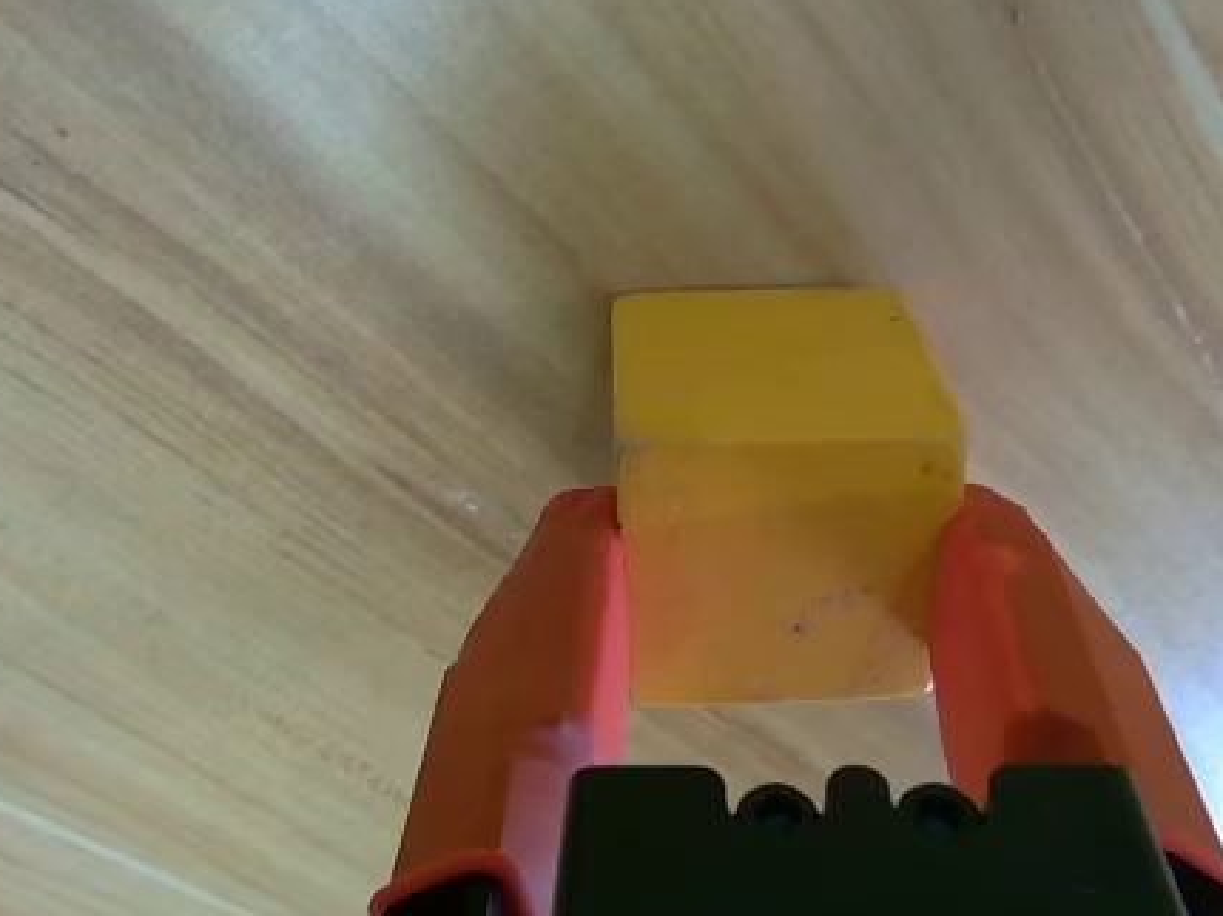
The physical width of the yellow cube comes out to 39 millimetres.
